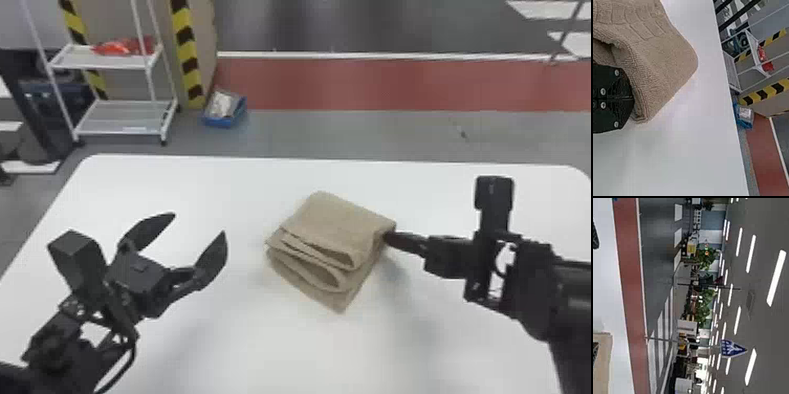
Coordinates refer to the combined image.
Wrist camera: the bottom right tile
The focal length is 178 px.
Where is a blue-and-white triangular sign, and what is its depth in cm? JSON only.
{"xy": [732, 348], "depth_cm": 326.7}
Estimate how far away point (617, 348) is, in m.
0.57
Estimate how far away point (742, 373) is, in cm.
563.2
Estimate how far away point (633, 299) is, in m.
2.98
